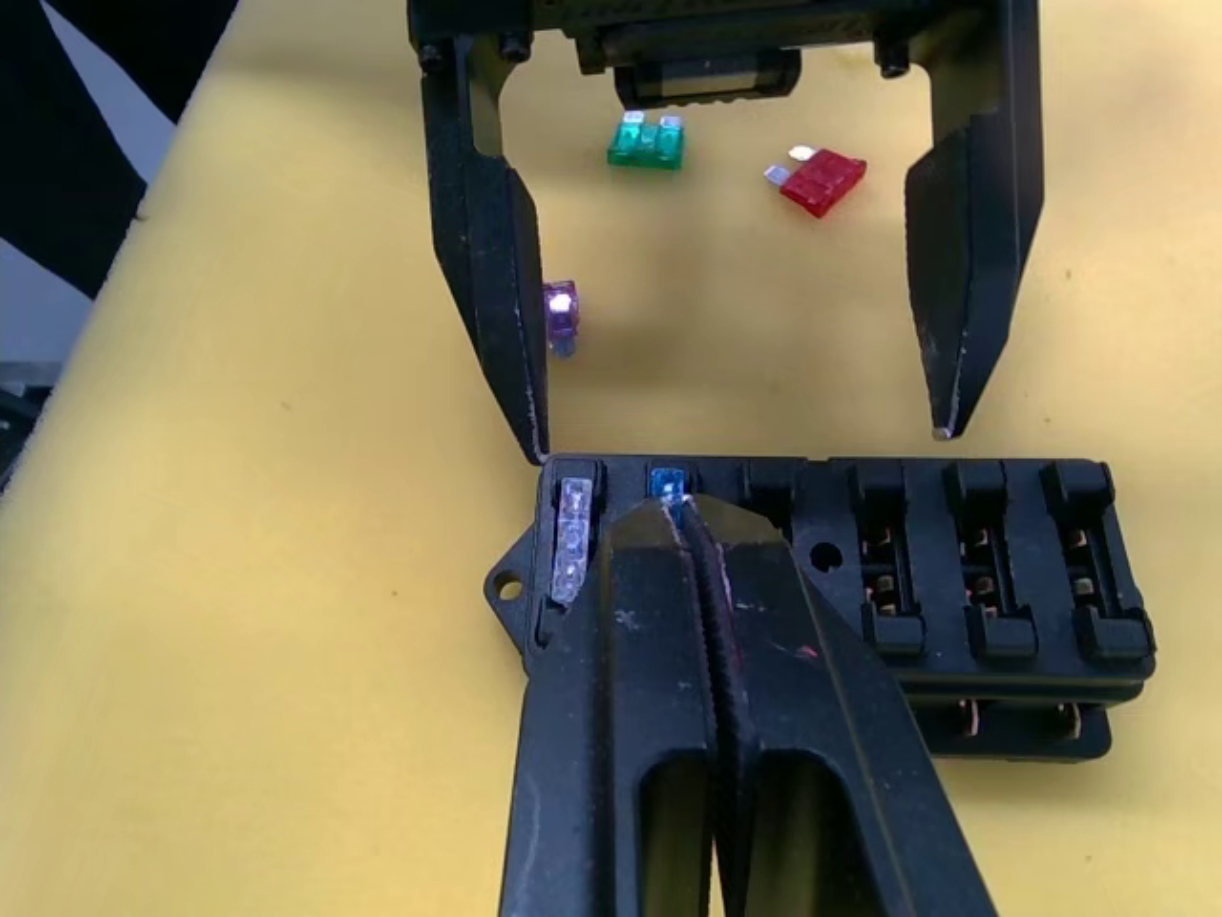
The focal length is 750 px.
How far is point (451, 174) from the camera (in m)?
0.125
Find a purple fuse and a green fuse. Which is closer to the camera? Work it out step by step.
Purple fuse: pixel (560, 314), depth ≈ 16.2 cm
Green fuse: pixel (644, 142), depth ≈ 18.8 cm
Compare the depths: 16.2 < 18.8
Closer to the camera: purple fuse
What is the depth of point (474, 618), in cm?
14.0
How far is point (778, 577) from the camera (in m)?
0.073
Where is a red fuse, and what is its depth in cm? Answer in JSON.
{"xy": [821, 182], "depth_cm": 17.9}
